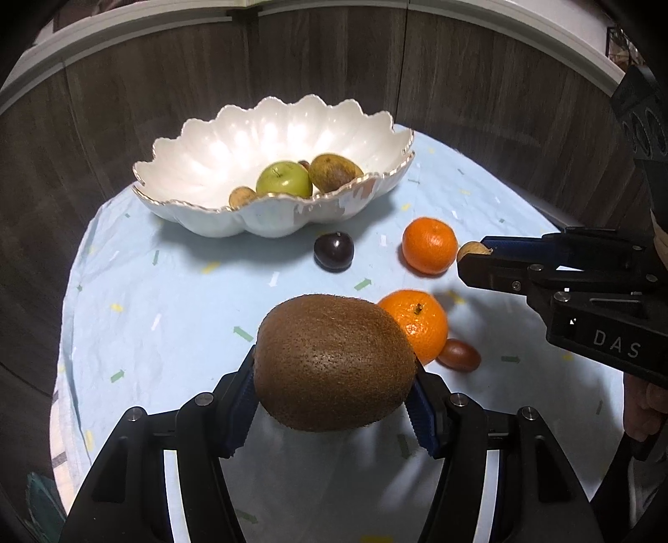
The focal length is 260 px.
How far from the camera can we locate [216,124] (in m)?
0.27

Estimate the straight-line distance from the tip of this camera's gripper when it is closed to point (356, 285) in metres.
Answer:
0.07

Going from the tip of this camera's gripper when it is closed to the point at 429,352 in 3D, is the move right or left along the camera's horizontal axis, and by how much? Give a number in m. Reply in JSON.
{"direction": "right", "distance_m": 0.054}

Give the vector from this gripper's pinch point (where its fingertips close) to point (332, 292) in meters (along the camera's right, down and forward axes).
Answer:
(0.001, -0.029, 0.048)

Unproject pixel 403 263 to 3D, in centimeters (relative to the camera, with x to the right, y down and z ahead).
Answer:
(5.7, -1.6, 19.7)

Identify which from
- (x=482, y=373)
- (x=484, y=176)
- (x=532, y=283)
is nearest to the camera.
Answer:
(x=532, y=283)

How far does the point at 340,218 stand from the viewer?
0.19 meters

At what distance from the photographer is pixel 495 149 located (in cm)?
37.9

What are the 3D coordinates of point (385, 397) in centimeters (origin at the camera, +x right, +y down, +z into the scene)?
(1.8, 3.7, 7.7)

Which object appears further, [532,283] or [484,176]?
[484,176]

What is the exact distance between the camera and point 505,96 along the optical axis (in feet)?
0.94

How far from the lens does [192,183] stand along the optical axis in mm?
245

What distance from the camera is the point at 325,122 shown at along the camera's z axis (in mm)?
301

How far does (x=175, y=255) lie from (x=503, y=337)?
0.27m

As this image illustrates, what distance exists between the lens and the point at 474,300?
0.17 meters

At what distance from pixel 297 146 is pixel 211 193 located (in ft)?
0.46

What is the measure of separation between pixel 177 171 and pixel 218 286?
166 millimetres

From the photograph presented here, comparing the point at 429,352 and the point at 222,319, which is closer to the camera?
the point at 429,352

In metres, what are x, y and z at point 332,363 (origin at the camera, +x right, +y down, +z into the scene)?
(0.000, 0.023, 0.073)

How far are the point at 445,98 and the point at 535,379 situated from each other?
48.2 centimetres

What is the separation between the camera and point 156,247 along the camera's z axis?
0.20 m

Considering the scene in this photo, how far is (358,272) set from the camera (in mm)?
191

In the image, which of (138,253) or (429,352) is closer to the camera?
(429,352)

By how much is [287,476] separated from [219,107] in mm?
665

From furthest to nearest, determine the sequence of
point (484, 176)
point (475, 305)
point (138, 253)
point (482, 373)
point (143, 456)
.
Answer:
point (484, 176) → point (138, 253) → point (475, 305) → point (482, 373) → point (143, 456)

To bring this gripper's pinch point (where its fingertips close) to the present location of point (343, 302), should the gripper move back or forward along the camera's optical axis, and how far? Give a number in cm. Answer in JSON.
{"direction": "back", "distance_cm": 4.0}

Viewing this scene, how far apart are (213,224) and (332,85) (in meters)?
0.48
